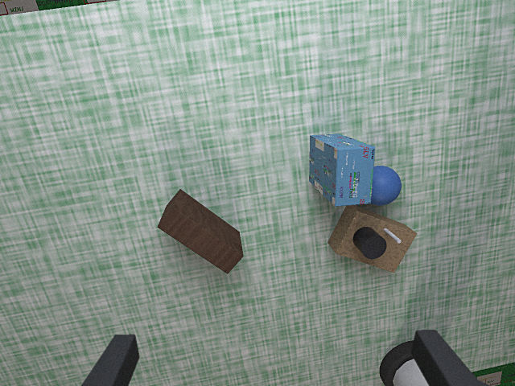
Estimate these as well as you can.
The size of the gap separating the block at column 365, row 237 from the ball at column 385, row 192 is 12mm.
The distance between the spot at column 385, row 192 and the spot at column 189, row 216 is 196mm.
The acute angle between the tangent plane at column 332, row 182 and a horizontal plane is 88 degrees.
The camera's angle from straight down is 20 degrees.
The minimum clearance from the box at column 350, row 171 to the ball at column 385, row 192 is 18mm.
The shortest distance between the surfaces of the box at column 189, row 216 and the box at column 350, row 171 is 97mm.
